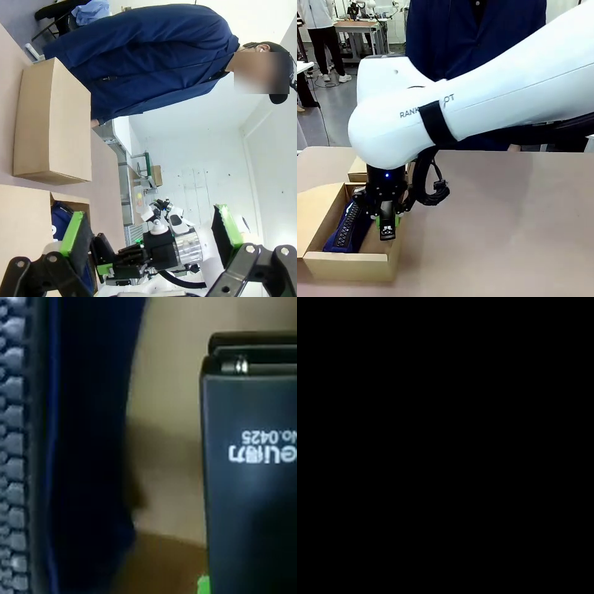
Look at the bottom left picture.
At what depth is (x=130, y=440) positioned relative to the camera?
262 mm

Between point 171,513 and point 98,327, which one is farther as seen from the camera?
point 171,513

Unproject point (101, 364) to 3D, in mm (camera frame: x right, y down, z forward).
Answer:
(-16, -27, 181)

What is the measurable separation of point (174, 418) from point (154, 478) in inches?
1.43

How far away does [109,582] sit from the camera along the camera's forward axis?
0.780ft

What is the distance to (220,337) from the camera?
4.15 inches

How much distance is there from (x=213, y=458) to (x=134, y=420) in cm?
15.9

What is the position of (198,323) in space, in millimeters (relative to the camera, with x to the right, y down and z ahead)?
(20, -53, 225)

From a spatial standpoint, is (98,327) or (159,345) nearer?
(98,327)

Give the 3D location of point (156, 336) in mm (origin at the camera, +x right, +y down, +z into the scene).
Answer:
(3, -48, 234)

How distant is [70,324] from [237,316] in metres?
0.094

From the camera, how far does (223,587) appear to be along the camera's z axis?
0.104 metres

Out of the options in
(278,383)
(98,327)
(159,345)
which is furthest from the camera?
(159,345)

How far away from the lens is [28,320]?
13.2cm

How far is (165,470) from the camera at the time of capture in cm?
26.4

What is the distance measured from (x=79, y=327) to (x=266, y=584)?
93 mm

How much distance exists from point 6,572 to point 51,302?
8.5 cm

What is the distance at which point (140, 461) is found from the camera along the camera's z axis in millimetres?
266

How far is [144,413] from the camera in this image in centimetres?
25.3

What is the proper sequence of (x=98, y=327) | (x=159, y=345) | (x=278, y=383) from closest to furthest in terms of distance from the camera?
(x=278, y=383) < (x=98, y=327) < (x=159, y=345)

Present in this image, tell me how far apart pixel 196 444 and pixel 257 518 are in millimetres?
153

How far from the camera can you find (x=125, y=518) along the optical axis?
0.829ft
